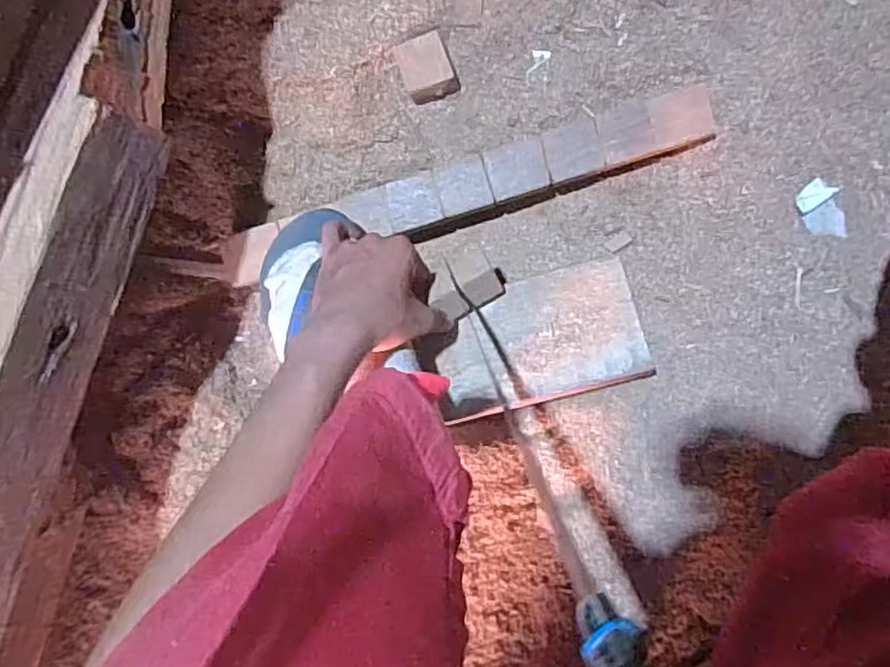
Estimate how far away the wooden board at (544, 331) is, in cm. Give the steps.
Opposite edges: (435, 367), (638, 314)
Real size ≈ 19.9 cm
Apparent size = √((638 - 435)² + (367 - 314)²) = 210 px
Focal length ≈ 640 px
Depth = focal length × real size / apparent size = 640 × 19.9 / 210 = 60.6 cm
